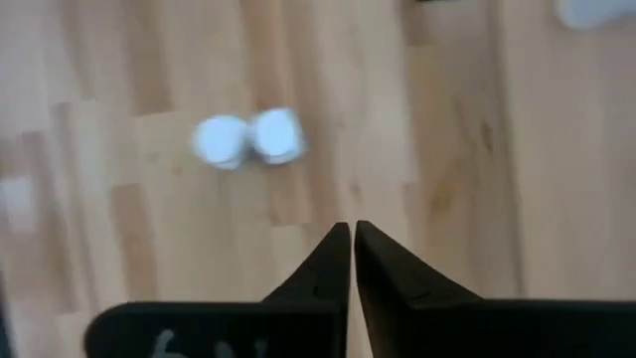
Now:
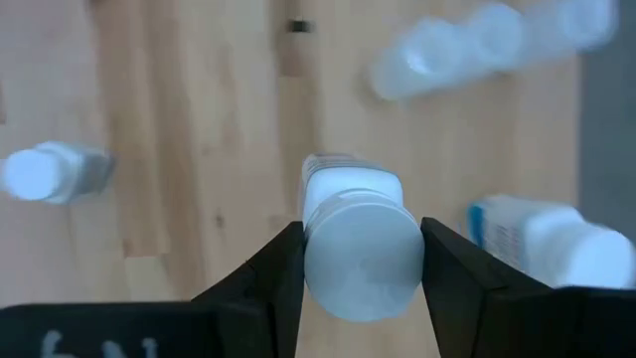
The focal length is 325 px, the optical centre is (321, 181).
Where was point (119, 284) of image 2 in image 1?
[266, 252]
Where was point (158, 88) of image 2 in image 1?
[296, 67]
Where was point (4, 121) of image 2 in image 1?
[172, 108]
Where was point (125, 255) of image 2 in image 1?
[272, 224]
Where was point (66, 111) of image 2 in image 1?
[219, 95]
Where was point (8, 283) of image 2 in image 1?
[177, 251]
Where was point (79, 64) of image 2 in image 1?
[229, 52]
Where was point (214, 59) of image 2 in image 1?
[344, 35]
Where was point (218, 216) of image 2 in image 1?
[353, 185]
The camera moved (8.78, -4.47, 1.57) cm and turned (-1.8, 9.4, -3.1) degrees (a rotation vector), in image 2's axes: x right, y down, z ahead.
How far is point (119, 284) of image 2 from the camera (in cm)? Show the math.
In image 1: (266, 252)
Lens distortion: small
Without the rotation = (266, 252) rotated by (1.8, -9.4, 3.1) degrees = (206, 240)
Parallax in x = 206 - 119 = 87 px
Pixels from centre = 206 - 321 = -115 px
Depth = (focal length * move right - pixels from centre * move ahead) / parallax = (325 * 8.78 - (-115) * 1.57) / 87 = (2853.5 - (-180.55)) / 87 = 3034.05 / 87 = 34.9 cm
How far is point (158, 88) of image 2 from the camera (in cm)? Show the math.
In image 1: (296, 67)
Lens distortion: small
Without the rotation = (296, 67) rotated by (1.8, -9.4, 3.1) degrees = (247, 50)
Parallax in x = 247 - 158 = 89 px
Pixels from centre = 247 - 321 = -74 px
Depth = (focal length * move right - pixels from centre * move ahead) / parallax = (325 * 8.78 - (-74) * 1.57) / 89 = (2853.5 - (-116.18)) / 89 = 2969.68 / 89 = 33.4 cm
